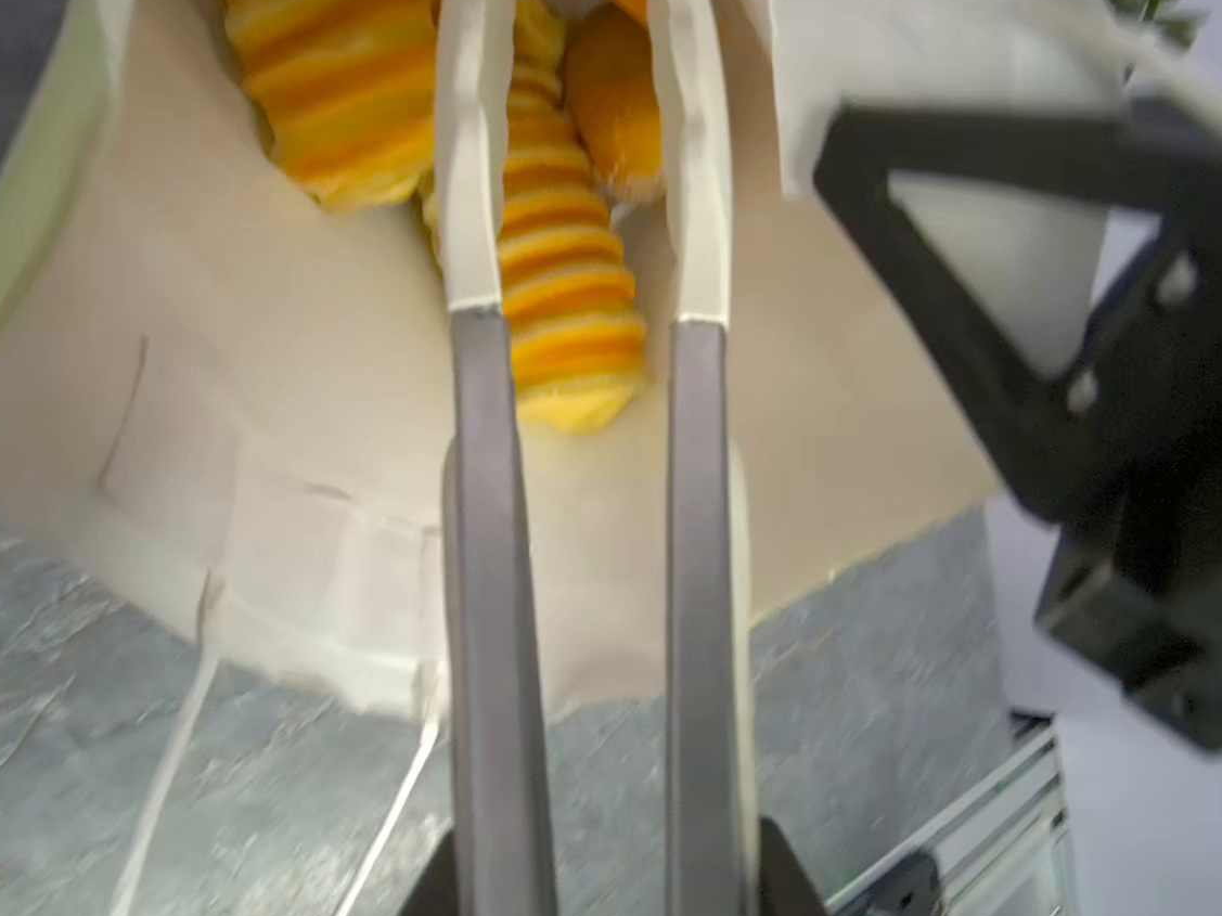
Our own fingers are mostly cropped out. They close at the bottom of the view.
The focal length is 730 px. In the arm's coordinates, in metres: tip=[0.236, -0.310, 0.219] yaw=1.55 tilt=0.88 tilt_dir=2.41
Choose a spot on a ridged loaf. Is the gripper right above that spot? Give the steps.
Ridged loaf: at (571, 284)
Where the gripper would land: (215, 691)
Offset right in the picture ≈ 0.078 m
Offset up in the picture ≈ 0.126 m
Picture right, in the arm's axes = (cos(yaw), sin(yaw)) = (cos(1.55), sin(1.55)) = (0.021, 1.000)
Picture up, in the arm's axes = (-sin(yaw), cos(yaw)) = (-1.000, 0.021)
Move = offset right × picture right + offset up × picture up = 0.078 × (0.021, 1.000) + 0.126 × (-1.000, 0.021) = (-0.124, 0.081) m
Goal = tip + move = (0.236, -0.310) + (-0.124, 0.081) = (0.112, -0.229) m
Distance to move = √((-0.124)² + 0.081²) = 0.148 m
Lined up (within 0.02 m)? 0.148 ≥ 0.02, so no
